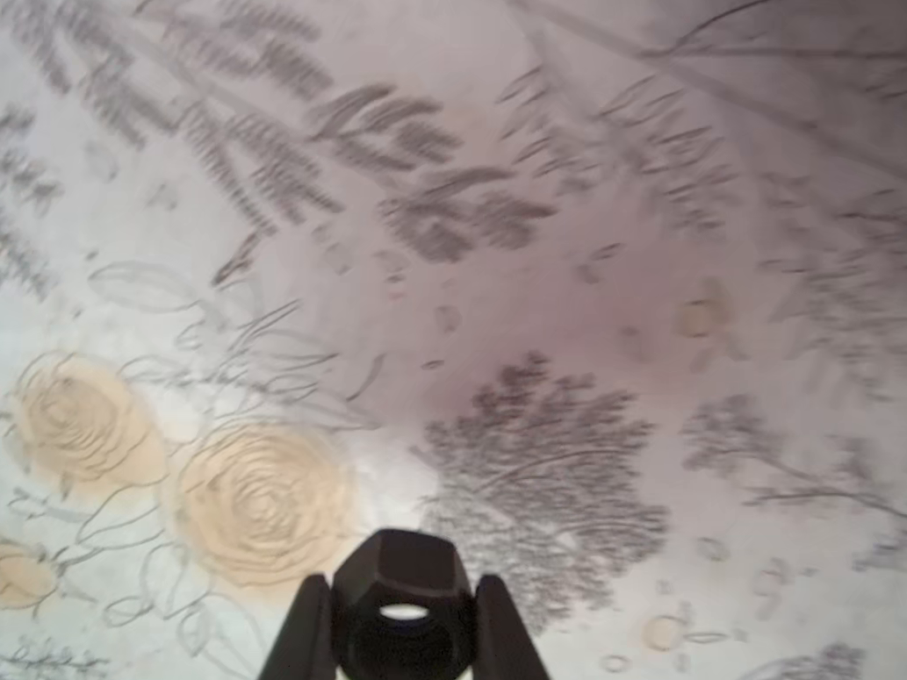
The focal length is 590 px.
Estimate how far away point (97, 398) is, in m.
0.124
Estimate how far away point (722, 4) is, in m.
0.112
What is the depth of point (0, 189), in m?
0.114
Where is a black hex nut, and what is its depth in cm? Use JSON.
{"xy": [401, 580], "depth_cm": 8.3}
